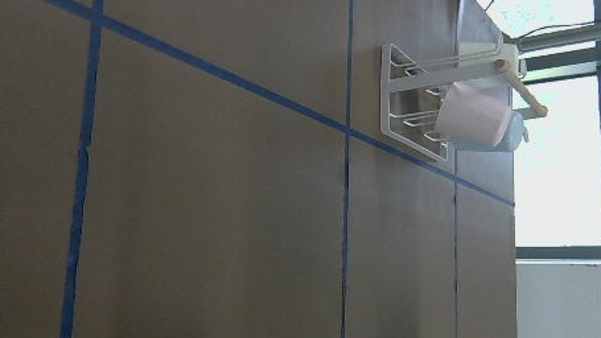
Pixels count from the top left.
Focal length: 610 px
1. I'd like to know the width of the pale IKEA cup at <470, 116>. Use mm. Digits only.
90
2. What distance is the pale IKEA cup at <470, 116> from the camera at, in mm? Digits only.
815
